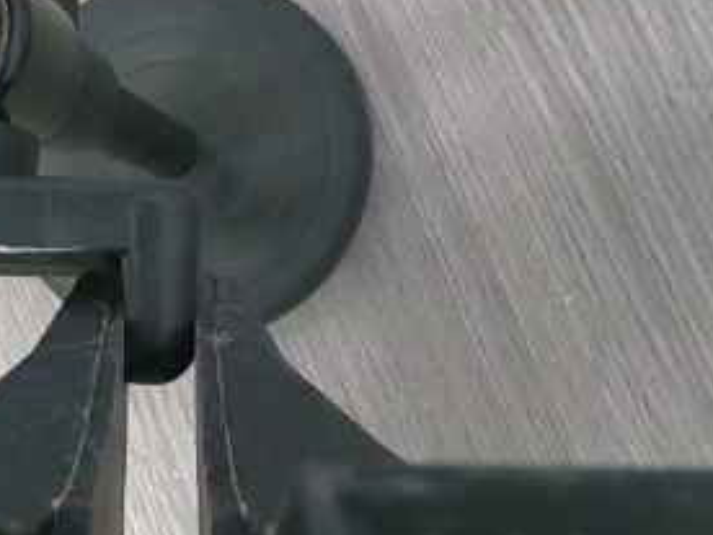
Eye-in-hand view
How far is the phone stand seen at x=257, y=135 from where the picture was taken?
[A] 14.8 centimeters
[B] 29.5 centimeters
[B] 29.5 centimeters
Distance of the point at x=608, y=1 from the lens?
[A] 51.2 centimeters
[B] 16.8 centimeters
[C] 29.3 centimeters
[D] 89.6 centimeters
[C] 29.3 centimeters
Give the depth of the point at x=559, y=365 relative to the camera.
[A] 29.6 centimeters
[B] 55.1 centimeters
[A] 29.6 centimeters
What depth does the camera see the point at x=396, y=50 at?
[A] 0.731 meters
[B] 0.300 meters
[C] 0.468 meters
[B] 0.300 meters
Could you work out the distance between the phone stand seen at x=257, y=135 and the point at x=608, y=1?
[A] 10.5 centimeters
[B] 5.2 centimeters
[A] 10.5 centimeters
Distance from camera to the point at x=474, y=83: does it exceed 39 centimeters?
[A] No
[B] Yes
[A] No
